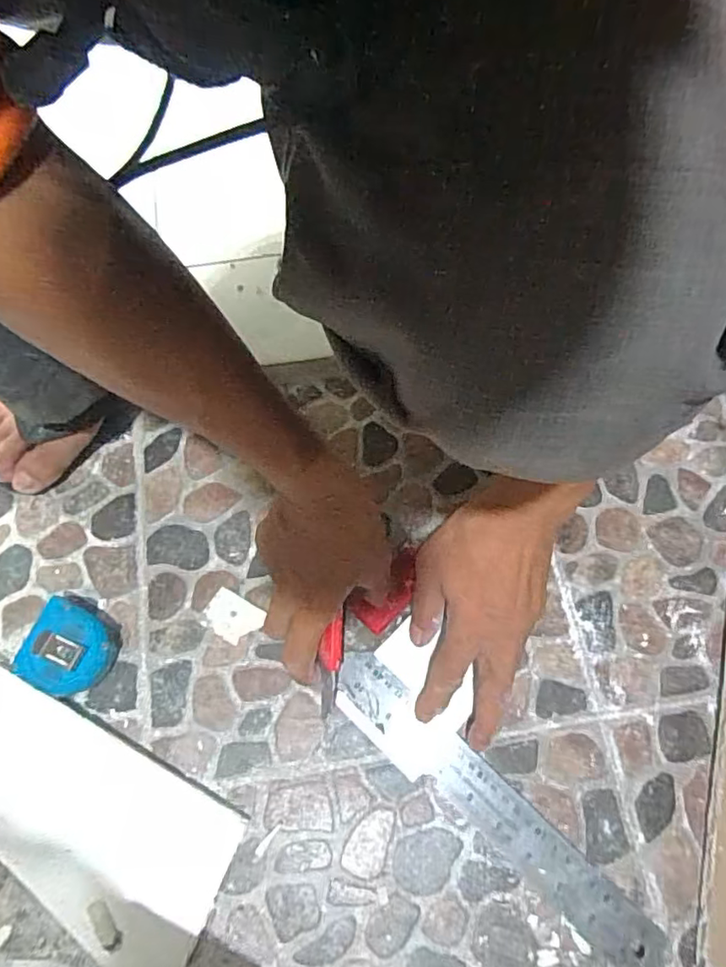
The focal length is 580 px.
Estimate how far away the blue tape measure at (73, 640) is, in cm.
42.7
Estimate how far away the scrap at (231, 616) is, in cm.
45.6
